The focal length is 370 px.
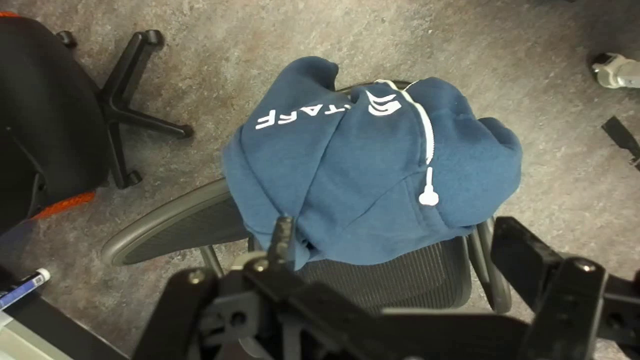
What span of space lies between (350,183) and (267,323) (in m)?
0.227

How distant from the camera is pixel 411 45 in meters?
1.202

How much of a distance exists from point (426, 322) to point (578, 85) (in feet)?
4.479

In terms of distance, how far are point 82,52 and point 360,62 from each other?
101.0cm

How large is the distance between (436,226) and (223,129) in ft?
3.746

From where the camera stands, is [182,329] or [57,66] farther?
[57,66]

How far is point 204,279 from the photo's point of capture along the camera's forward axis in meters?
0.106

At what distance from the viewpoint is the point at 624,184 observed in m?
1.220

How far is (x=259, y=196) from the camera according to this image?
1.064ft

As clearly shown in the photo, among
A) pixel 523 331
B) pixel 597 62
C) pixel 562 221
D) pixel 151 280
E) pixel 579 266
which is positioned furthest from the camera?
pixel 151 280

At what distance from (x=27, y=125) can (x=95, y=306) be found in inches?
49.04

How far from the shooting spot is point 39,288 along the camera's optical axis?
1.699 m

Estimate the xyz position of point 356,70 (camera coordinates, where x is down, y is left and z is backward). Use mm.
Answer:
(-374, -119, -1249)

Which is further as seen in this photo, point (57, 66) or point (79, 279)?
point (79, 279)

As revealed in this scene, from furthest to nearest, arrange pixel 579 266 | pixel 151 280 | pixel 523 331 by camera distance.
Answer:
pixel 151 280, pixel 579 266, pixel 523 331

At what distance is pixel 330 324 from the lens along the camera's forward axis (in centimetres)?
8.3

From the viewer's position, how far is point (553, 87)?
1169 mm

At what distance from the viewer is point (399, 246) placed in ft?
1.305

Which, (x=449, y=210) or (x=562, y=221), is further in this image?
(x=562, y=221)

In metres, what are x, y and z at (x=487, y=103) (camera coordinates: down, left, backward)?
(-0.255, -0.549, -1.212)

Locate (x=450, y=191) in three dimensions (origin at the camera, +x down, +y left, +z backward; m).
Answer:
(0.010, -0.122, -0.348)

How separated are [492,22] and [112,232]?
164.7 centimetres

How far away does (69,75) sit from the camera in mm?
879
